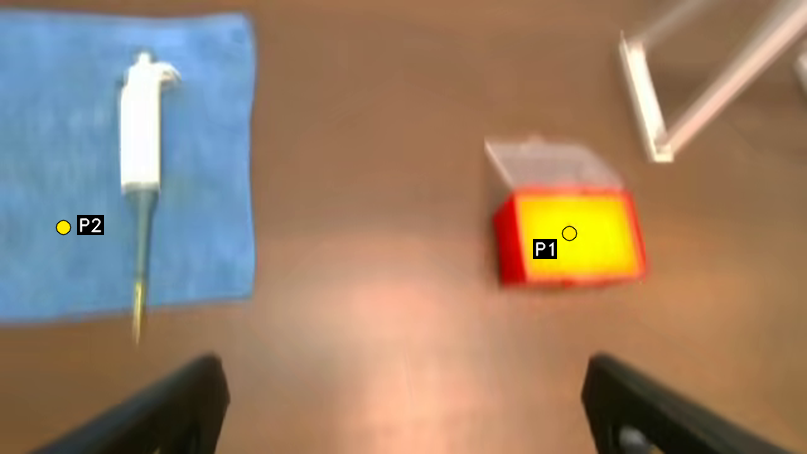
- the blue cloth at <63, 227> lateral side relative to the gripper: left
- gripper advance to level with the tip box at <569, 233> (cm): 28
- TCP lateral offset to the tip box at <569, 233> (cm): right 14
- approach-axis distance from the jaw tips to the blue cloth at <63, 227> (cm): 24
